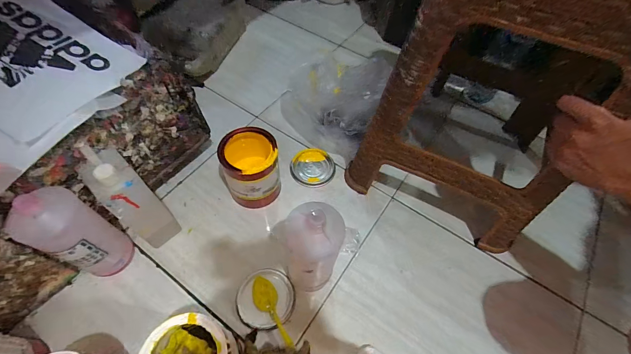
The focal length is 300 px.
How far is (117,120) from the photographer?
1.584 feet

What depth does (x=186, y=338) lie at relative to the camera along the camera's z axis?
426 mm

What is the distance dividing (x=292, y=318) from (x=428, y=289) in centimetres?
26.1

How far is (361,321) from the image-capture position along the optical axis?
0.535 metres

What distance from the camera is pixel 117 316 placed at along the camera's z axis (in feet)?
1.723

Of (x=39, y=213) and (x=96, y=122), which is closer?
(x=39, y=213)

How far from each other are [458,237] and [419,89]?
1.122 feet

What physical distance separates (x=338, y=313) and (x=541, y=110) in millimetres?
611

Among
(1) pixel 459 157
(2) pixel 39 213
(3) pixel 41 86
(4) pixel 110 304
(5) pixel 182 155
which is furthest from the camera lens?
(1) pixel 459 157

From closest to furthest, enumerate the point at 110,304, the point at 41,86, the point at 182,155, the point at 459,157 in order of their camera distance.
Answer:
the point at 41,86
the point at 110,304
the point at 182,155
the point at 459,157

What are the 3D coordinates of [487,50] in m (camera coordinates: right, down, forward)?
(0.462, -0.339, 0.816)

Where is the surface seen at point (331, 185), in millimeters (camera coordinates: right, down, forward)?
(35, 19, 686)

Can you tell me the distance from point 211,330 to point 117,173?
0.256 meters

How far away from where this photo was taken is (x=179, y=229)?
0.614 m

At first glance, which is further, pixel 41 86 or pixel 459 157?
pixel 459 157

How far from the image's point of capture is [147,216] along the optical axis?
0.515 m

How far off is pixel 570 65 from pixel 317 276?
61.0 cm

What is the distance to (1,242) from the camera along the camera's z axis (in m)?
0.410

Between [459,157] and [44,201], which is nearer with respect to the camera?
[44,201]

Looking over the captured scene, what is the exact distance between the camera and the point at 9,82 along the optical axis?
427 mm

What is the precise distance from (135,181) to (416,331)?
0.531 metres

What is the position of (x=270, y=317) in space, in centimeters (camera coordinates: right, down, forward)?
(-7.9, 24.3, 52.7)

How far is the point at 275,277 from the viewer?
55.8 centimetres
